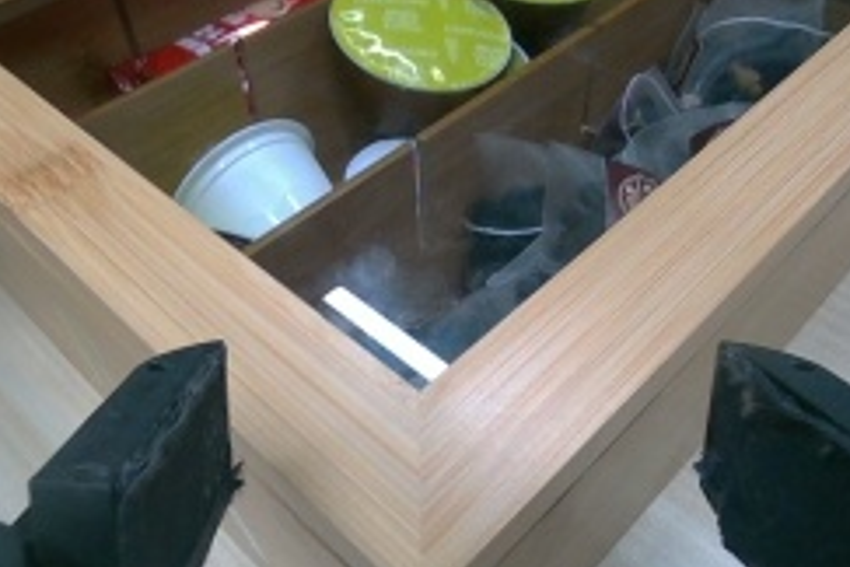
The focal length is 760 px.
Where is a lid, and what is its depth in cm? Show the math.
Position in the image: (421, 33)
Endpoints: (334, 31), (508, 31)
Size in pixels = 508 - 334 = 174 px
Real size ≈ 5.2 cm
Distance from the camera = focal length · real size / size in pixels = 760 · 5.2 / 174 = 22.7 cm
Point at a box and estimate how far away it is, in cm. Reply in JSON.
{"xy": [442, 498], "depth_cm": 10.4}
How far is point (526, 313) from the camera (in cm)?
12.5
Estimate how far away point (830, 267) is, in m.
0.21
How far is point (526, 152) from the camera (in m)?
0.19
